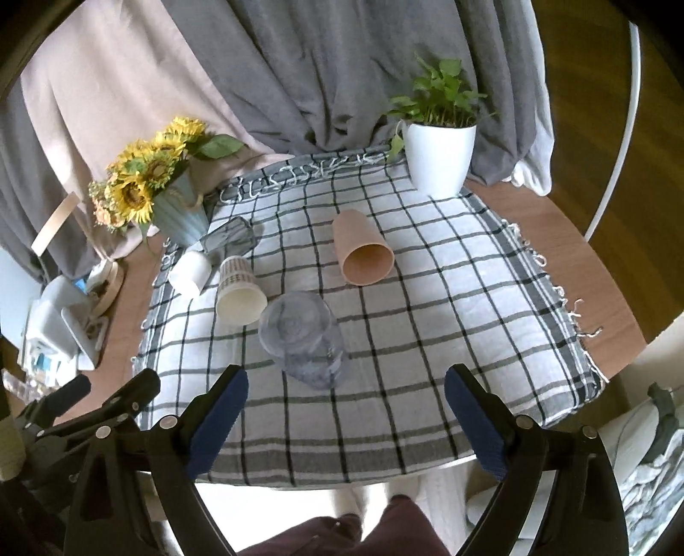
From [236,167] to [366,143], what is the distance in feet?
1.053

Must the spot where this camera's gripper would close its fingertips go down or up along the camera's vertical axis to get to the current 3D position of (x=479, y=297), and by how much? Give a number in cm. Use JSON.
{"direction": "up", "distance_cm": 3.2}

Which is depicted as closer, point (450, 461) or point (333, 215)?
point (450, 461)

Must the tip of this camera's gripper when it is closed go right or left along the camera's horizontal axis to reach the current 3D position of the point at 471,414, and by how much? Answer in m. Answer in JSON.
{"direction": "right", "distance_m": 0.046}

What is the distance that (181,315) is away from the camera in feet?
1.310

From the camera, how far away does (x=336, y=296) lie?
0.373 metres

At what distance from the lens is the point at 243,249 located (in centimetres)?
45.3

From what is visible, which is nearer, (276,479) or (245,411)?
(276,479)

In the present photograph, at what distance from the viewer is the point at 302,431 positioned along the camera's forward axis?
271 millimetres

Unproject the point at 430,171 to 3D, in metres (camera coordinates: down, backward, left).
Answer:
(-0.225, -0.429, -0.155)

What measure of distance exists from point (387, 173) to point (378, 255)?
0.919ft

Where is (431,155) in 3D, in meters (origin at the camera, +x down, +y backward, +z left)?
(-0.240, -0.394, -0.148)

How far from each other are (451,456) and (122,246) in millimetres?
933

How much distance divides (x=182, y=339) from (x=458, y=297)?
1.420 feet

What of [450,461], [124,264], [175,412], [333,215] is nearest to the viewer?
[450,461]

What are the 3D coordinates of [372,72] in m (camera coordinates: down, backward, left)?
(-0.455, -0.397, -0.056)

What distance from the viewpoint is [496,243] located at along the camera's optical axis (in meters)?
0.382

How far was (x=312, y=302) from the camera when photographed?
0.719 feet

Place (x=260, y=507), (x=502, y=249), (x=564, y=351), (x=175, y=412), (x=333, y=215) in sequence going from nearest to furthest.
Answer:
(x=564, y=351) < (x=175, y=412) < (x=502, y=249) < (x=333, y=215) < (x=260, y=507)

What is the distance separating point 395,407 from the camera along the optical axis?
0.272m

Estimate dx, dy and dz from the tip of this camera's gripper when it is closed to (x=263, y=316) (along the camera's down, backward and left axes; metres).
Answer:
(-0.017, -0.092, 0.073)

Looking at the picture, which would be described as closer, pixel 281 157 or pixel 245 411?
pixel 245 411

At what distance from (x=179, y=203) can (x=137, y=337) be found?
28.2cm

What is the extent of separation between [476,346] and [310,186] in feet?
1.555

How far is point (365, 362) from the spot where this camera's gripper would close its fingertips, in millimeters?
188

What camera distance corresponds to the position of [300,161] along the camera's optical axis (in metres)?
0.563

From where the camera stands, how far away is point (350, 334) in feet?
1.099
